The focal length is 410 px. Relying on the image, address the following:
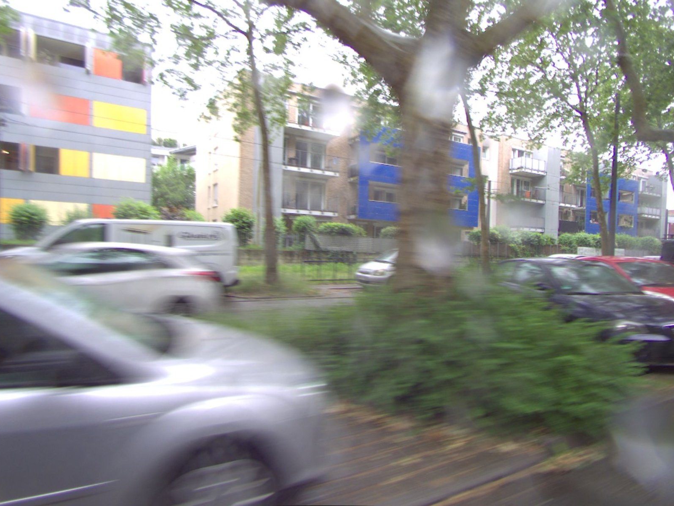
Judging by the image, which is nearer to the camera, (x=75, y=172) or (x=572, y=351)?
(x=572, y=351)

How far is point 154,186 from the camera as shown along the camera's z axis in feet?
124

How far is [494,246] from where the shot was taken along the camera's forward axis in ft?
111

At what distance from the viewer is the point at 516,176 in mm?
42923

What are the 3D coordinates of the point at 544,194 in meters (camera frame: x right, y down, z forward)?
(21.07, -5.75, 42.63)

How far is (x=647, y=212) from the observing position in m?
54.6

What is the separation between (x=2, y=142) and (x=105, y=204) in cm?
537

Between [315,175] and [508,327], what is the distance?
2582 centimetres

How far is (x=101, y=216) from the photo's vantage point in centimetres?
2318

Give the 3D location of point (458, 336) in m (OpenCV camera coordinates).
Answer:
(1.15, 0.76, 3.97)

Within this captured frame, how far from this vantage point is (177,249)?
10.0 meters

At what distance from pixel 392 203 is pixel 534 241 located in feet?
43.2

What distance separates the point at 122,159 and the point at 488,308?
2444cm

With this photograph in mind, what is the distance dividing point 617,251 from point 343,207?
103ft

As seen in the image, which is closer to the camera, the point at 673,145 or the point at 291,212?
the point at 673,145

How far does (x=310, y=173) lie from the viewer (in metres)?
28.6

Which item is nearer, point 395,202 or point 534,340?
point 534,340

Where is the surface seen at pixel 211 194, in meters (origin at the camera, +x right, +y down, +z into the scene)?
(-10.16, -4.53, 33.33)

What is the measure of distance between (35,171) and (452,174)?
3166cm

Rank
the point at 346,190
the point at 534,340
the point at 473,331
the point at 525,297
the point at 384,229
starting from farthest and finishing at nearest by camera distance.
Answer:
the point at 346,190
the point at 384,229
the point at 525,297
the point at 473,331
the point at 534,340

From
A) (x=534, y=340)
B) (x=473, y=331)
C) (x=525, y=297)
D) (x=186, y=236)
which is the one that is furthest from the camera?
(x=186, y=236)

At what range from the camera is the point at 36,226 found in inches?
760

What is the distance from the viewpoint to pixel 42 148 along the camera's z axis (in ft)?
71.1
